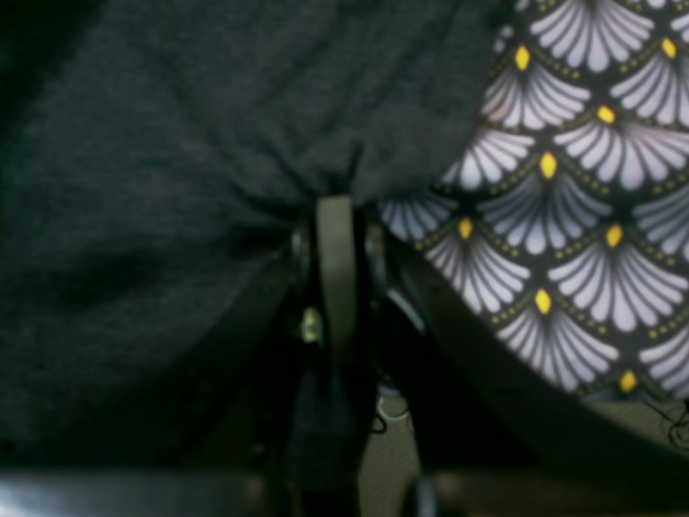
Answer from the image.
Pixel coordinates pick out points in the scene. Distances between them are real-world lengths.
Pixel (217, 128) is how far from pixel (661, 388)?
About 13.8 cm apart.
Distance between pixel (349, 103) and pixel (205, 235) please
approx 5.5 cm
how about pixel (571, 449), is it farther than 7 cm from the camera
no
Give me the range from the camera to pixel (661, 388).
Around 9.5 cm.
